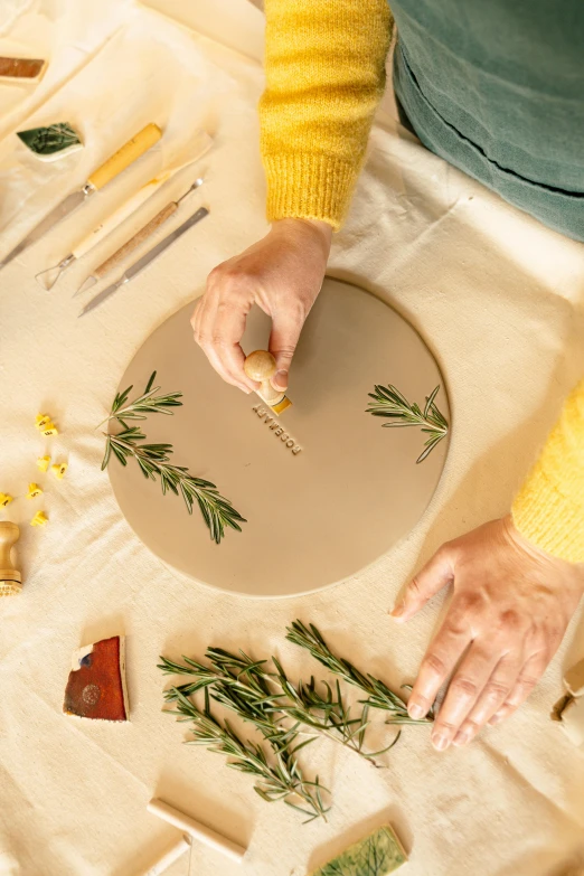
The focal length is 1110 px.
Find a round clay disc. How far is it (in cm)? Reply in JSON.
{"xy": [297, 459], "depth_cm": 84.9}
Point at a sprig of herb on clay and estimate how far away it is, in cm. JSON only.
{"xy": [160, 459], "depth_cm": 87.7}
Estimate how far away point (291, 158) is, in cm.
87.6
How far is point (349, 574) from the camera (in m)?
0.816
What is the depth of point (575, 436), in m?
0.731
